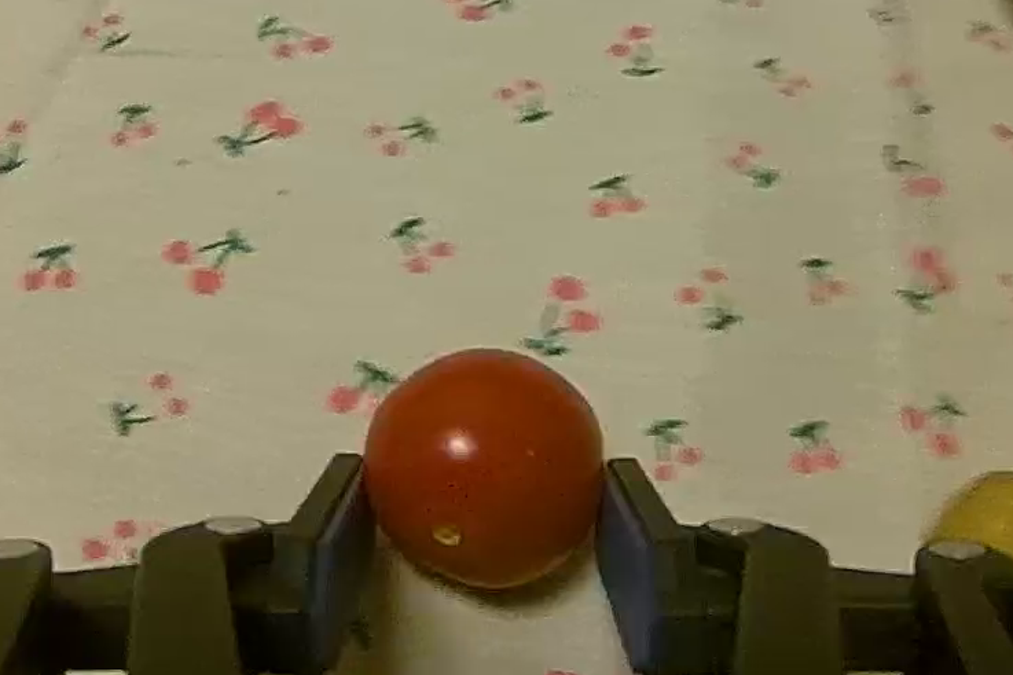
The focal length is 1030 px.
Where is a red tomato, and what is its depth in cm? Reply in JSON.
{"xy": [481, 454], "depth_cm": 13.8}
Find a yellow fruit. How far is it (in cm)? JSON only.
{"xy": [999, 509], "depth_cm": 16.6}
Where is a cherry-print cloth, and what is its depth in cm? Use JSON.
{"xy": [106, 69], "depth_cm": 22.2}
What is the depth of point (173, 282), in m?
0.193
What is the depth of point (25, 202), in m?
0.198
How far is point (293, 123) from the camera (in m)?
0.221
